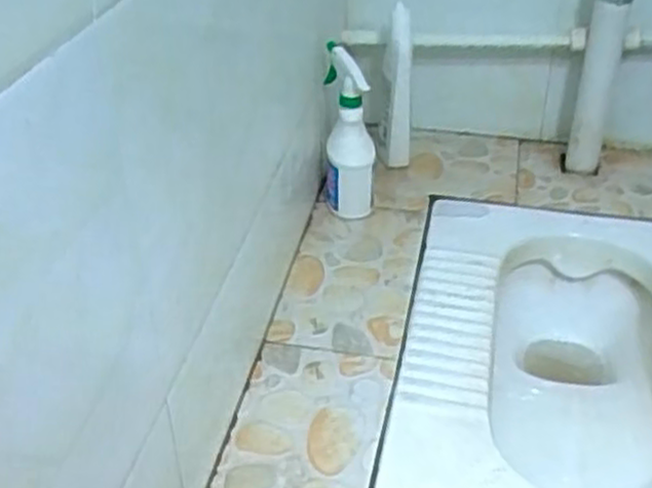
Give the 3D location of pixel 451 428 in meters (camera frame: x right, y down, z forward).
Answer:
(0.128, 0.188, 0.803)

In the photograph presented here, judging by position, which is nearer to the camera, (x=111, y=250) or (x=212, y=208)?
(x=111, y=250)

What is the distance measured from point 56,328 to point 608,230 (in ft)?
2.782

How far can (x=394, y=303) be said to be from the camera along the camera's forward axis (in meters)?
0.949

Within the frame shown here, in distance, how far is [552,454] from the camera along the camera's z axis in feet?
2.940

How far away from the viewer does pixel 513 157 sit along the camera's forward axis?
124.0cm

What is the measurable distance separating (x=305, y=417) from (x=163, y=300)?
0.286 metres

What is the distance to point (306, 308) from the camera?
94.8cm

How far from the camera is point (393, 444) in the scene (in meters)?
0.783

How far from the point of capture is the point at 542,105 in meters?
1.223

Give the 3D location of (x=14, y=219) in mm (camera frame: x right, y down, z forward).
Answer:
(-148, -12, 381)

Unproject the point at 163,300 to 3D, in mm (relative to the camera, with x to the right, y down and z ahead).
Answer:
(-119, 42, 582)

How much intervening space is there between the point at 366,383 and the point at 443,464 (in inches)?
5.16

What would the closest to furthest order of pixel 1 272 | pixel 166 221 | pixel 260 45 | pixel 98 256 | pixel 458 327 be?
pixel 1 272 < pixel 98 256 < pixel 166 221 < pixel 260 45 < pixel 458 327

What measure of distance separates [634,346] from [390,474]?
1.591 feet

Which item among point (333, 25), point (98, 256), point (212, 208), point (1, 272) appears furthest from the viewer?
point (333, 25)

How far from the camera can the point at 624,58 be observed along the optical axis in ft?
3.673

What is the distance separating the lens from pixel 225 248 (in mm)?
749

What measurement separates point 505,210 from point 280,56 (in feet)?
1.390

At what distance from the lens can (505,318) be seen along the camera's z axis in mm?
1143

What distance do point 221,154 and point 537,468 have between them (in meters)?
0.496

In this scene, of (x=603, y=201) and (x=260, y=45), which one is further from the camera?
(x=603, y=201)

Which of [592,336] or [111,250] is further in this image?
[592,336]
